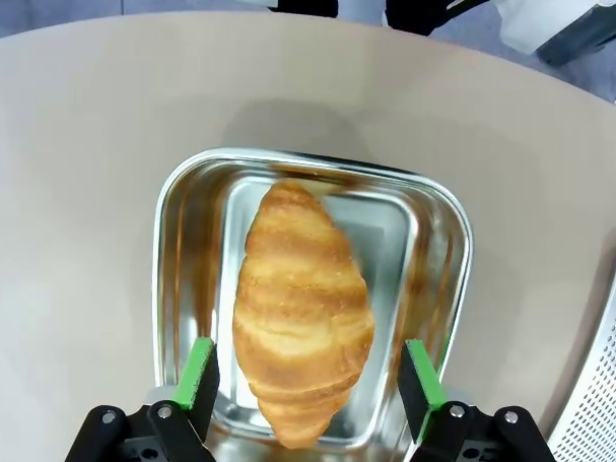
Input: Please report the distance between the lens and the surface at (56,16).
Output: 1.005 m.
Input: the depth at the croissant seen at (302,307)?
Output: 0.152 m.
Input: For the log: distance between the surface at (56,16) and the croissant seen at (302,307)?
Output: 1.562 m.
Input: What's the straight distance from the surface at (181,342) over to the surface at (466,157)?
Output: 0.175 m.
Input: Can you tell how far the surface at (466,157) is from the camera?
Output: 0.179 m.
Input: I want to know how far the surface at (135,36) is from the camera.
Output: 0.179 m.
